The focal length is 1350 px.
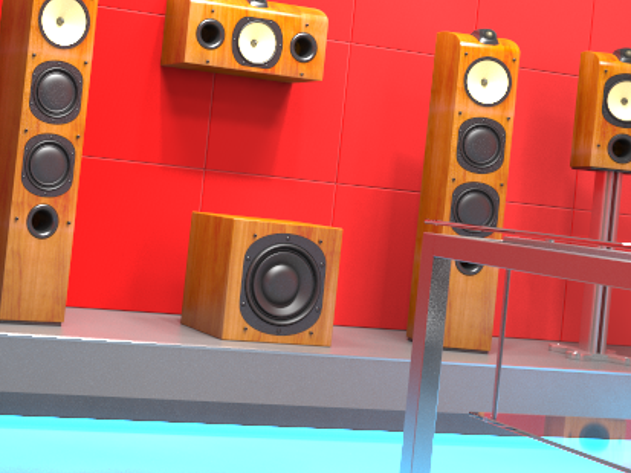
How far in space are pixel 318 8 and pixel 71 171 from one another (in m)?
1.30

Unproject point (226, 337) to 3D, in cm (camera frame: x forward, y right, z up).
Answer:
(401, -26, -30)

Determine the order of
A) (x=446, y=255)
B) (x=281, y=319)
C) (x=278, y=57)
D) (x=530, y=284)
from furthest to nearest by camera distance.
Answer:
(x=530, y=284) > (x=278, y=57) > (x=281, y=319) > (x=446, y=255)

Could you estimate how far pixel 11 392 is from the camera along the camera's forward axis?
12.3ft

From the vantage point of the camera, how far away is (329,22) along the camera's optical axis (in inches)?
187

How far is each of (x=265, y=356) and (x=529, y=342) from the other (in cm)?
153

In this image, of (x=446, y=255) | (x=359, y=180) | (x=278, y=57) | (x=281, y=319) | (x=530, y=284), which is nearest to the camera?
(x=446, y=255)

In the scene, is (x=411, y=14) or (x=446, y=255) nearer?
(x=446, y=255)

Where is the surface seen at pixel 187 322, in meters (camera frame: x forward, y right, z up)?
(4.26, -0.40, -0.27)

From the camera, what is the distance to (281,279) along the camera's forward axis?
407cm

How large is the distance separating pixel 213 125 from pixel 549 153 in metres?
1.36

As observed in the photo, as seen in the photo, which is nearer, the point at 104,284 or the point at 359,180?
the point at 104,284

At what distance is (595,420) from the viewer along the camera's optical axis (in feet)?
5.32

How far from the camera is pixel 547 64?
16.9 feet

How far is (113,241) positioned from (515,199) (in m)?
1.56

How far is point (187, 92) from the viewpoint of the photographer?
4.54 metres

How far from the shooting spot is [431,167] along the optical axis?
15.0ft

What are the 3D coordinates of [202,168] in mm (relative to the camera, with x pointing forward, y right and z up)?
(4587, -383, 230)

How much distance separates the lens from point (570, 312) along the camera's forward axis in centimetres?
529

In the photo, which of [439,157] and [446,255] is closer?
[446,255]

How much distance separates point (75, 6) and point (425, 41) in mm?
1560

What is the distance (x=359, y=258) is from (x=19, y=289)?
4.87 feet

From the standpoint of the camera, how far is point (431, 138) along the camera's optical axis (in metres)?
4.58
